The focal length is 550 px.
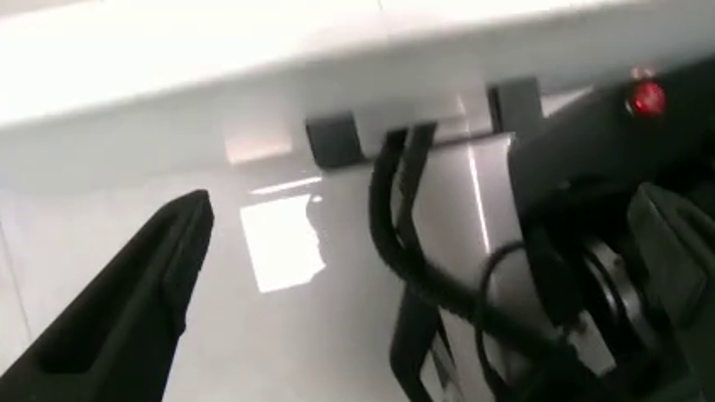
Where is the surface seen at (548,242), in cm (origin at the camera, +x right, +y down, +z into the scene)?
(14.8, 3.2, 42.0)

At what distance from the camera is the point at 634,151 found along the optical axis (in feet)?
1.400

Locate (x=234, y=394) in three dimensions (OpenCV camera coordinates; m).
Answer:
(-0.141, 0.222, 0.626)

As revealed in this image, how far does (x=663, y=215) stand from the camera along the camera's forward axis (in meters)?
0.112

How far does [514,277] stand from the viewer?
1.392 ft

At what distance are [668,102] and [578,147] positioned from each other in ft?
0.258

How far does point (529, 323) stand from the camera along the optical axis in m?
0.421

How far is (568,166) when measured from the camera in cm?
42.2

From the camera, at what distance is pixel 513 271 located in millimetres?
424

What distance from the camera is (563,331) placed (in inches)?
17.02

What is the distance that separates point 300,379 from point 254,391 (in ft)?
0.175

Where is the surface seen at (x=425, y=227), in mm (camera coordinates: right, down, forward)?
(53, 21, 429)

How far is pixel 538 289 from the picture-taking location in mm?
424

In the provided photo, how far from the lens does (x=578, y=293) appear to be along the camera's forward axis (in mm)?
430
